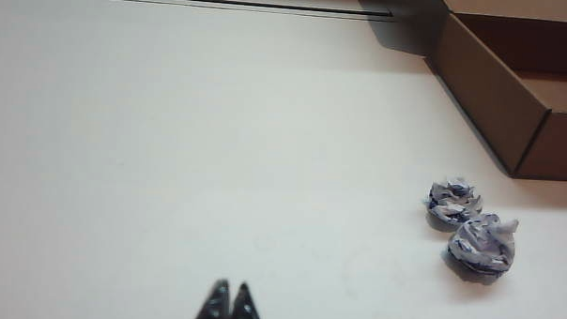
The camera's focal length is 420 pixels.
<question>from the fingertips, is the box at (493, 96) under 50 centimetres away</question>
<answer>yes</answer>
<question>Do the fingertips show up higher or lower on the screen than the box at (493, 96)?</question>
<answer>lower</answer>
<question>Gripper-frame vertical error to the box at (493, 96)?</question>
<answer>down by 7.1 centimetres</answer>
